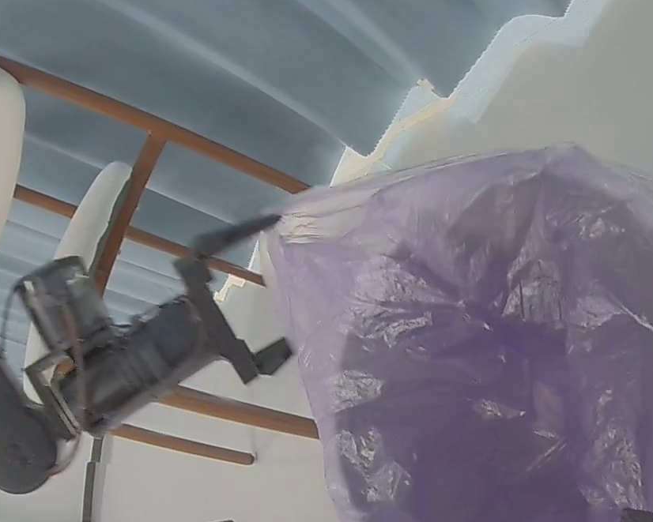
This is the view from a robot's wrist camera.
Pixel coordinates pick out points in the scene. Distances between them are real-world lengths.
**Please estimate how far point <523, 51> lies from point <112, 139>.**
approximately 796 millimetres

**How far do you reckon point <100, 195> is from point <162, 479>?**
approximately 1278 millimetres

**How far does the camera sit from point <100, 195>?**
approximately 530 millimetres

**Point <638, 134> from point <320, 2>, distance?**
approximately 526 millimetres

**which is nearer, point <638, 134> or point <320, 2>**
point <638, 134>

